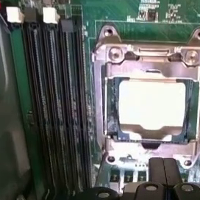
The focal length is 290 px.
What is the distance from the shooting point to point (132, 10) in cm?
16.8

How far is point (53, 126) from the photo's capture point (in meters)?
0.21

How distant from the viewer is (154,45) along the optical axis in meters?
0.17

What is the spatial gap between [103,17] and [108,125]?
73 millimetres

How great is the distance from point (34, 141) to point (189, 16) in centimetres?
14.0

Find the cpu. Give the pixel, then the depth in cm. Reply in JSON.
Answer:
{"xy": [150, 104], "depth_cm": 18.4}

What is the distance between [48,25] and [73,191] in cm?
13.4

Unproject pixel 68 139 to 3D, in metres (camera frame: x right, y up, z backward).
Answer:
(-0.022, -0.028, -0.215)

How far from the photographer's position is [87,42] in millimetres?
182

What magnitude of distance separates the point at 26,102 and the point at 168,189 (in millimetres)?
126

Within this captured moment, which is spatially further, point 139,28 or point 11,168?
point 11,168

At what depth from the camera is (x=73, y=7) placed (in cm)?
17.4

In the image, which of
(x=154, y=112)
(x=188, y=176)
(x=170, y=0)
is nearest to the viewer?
(x=170, y=0)

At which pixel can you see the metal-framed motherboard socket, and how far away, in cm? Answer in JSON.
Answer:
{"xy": [152, 49], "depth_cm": 17.0}

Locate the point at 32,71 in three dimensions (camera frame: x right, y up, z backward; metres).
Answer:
(-0.043, 0.019, -0.193)

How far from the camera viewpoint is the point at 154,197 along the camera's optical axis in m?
0.10

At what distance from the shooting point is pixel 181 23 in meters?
0.17

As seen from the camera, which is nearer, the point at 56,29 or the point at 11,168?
the point at 56,29

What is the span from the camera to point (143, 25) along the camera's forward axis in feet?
0.56
